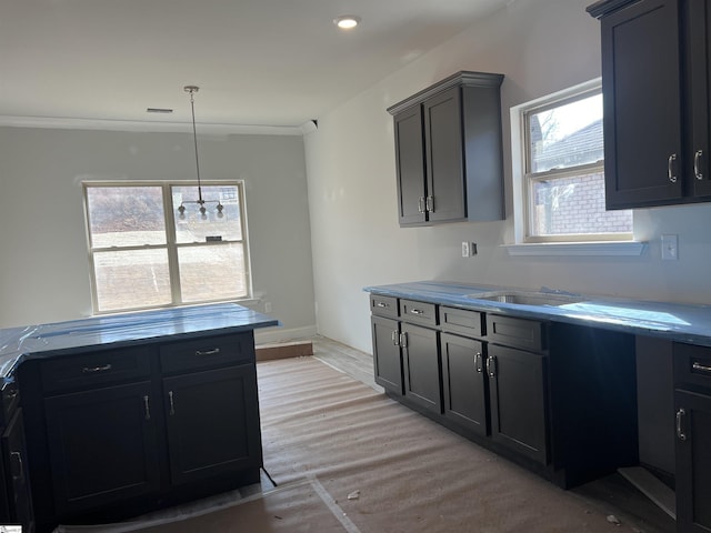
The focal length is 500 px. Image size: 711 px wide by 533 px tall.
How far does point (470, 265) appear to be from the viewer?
3773 mm

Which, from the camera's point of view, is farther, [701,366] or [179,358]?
[179,358]

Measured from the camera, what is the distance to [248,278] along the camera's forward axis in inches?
249

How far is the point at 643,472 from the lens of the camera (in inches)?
102

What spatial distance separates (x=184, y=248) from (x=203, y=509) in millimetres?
3924

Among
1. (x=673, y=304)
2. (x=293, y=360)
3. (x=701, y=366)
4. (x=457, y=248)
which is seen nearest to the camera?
(x=701, y=366)

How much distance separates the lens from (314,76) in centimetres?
444

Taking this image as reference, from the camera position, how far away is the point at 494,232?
11.6 feet

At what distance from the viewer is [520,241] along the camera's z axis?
337cm

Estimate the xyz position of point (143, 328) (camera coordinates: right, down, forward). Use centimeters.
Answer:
(-110, 32, 262)

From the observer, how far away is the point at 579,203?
3049 millimetres

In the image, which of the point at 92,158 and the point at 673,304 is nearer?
the point at 673,304

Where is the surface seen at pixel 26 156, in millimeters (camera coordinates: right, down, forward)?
(-3393, -1139, 5188)

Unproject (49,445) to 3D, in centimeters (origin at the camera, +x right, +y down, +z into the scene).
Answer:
(-136, 80, 224)

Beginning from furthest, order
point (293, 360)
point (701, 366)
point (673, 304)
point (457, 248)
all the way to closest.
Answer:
1. point (293, 360)
2. point (457, 248)
3. point (673, 304)
4. point (701, 366)

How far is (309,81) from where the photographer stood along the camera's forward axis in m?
4.59

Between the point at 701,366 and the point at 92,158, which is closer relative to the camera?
the point at 701,366

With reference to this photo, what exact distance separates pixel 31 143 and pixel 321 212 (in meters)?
3.17

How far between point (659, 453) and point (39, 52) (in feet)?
15.1

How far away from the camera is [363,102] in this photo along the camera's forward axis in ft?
16.5

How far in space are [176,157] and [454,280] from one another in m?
3.71

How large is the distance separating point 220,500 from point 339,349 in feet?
10.5

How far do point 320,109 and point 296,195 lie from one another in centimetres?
127
